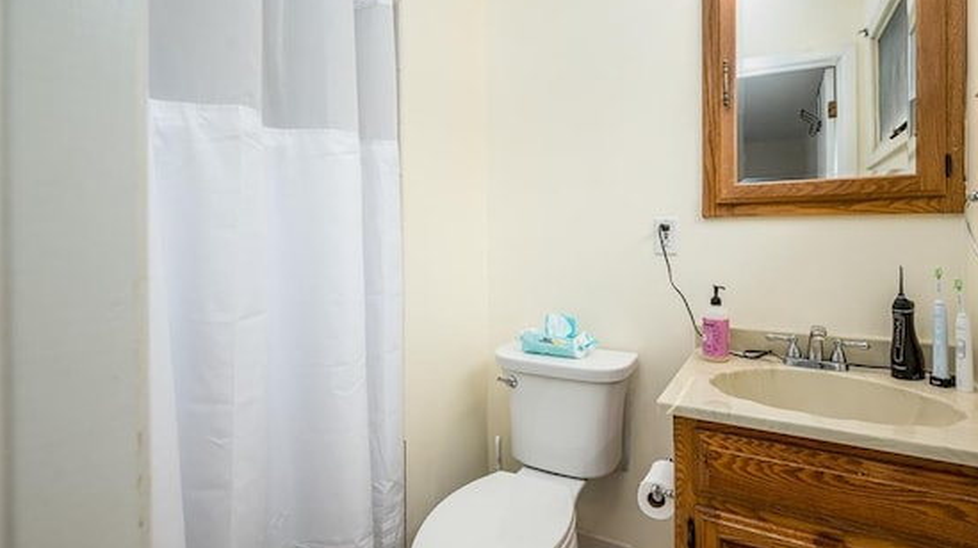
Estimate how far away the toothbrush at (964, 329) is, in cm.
106.5
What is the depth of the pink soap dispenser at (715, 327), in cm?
131.2
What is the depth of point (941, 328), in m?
1.113
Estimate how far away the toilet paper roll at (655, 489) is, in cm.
113.5
